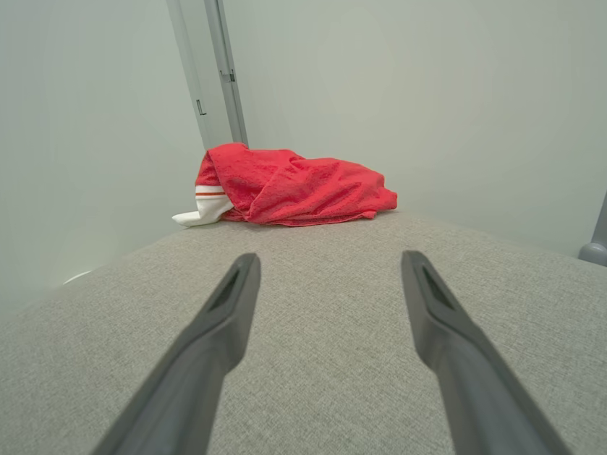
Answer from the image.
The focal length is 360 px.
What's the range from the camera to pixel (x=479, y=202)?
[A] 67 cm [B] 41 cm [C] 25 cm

A

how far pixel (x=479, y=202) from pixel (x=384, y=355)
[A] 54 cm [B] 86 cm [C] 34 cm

A

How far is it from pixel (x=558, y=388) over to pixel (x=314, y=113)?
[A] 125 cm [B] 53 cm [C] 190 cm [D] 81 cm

D

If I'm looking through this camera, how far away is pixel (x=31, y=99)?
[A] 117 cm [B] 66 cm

B

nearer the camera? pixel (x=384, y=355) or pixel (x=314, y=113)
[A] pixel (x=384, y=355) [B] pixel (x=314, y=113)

A

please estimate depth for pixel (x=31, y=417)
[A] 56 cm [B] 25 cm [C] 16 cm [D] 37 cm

B

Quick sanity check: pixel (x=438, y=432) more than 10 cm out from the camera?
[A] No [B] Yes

B

